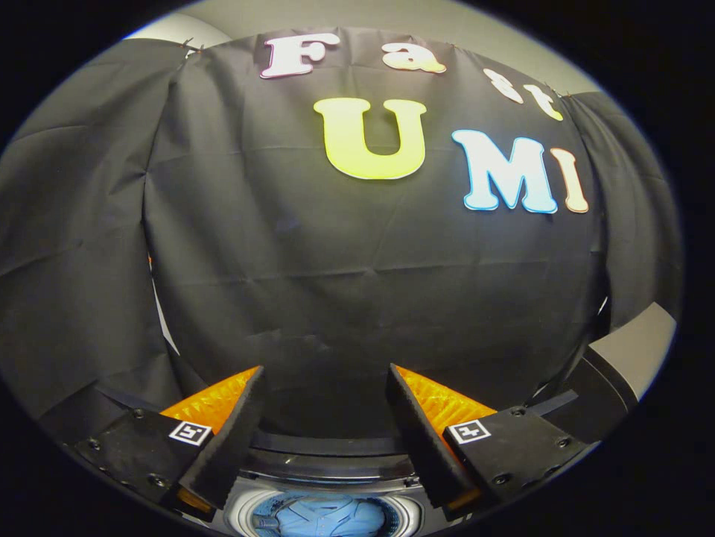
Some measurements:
The distance of the black cloth wall seen at (325,261) from pixel (488,208) is about 517 mm.
From the viewpoint of this photo, pixel (398,161) is 625 mm away.
Pixel (252,296) is at a depth of 590 mm.
